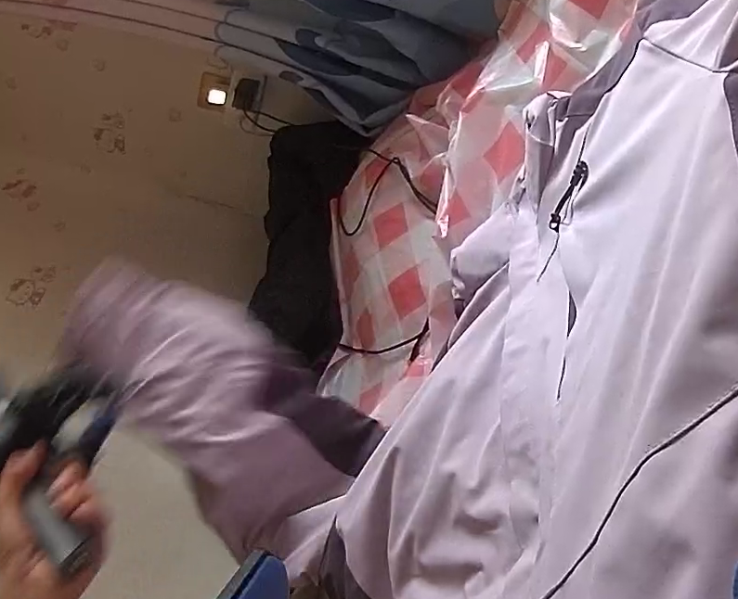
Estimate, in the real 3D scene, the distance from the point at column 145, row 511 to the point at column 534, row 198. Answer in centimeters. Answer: Looks like 85.1 centimeters.
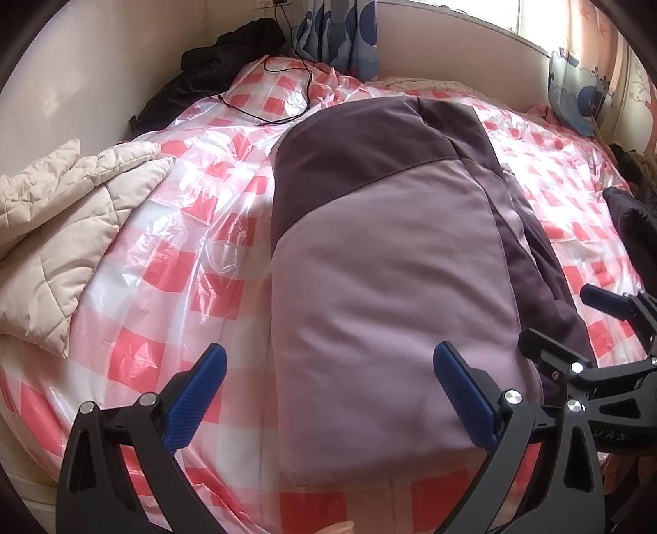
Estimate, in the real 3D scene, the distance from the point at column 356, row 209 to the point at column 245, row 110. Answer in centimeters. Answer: Looks like 60.6 centimeters.
